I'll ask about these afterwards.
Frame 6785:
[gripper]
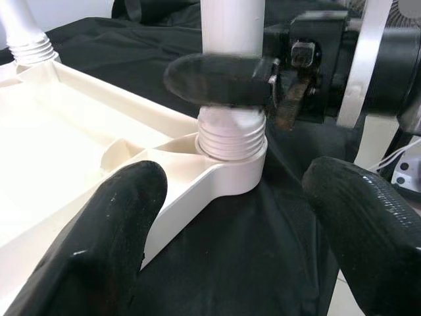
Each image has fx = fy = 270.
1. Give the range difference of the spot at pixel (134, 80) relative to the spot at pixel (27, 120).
6.3 centimetres.
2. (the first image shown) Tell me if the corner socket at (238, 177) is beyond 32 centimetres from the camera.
Nope.
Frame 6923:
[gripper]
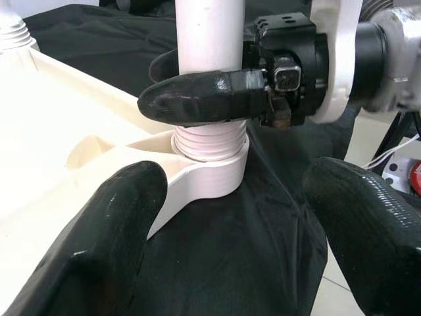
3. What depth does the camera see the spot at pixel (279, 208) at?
19.0 centimetres.
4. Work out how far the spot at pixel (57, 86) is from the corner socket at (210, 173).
23.4 centimetres.
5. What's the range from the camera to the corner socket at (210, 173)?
18.5 centimetres.
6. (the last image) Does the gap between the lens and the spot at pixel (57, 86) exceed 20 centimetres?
Yep.
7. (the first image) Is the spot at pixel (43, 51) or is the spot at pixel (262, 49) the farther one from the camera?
The spot at pixel (43, 51).
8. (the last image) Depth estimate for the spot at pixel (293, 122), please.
15.8 centimetres.
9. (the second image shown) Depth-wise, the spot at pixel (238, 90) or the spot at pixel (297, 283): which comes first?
The spot at pixel (238, 90).
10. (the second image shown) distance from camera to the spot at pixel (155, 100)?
13.7 centimetres.
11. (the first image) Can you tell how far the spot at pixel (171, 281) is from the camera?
15.5 centimetres.
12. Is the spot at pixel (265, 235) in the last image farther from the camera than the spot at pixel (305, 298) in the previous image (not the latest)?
Yep.
